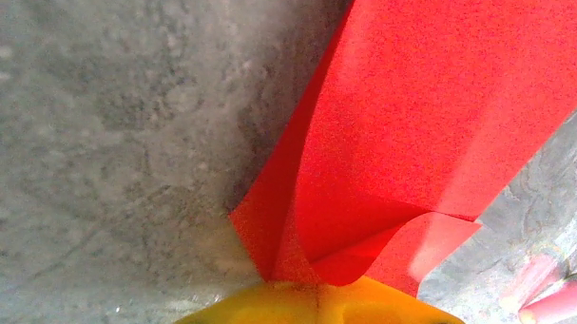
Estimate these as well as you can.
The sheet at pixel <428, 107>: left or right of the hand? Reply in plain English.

Right, judging by the image.

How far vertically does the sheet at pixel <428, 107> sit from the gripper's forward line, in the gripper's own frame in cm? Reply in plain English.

Jog 4.6 centimeters up.

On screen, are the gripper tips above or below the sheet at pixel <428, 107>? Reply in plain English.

In the picture, the gripper tips are below the sheet at pixel <428, 107>.

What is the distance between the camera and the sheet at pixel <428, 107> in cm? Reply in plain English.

The camera is 7.7 centimeters from the sheet at pixel <428, 107>.

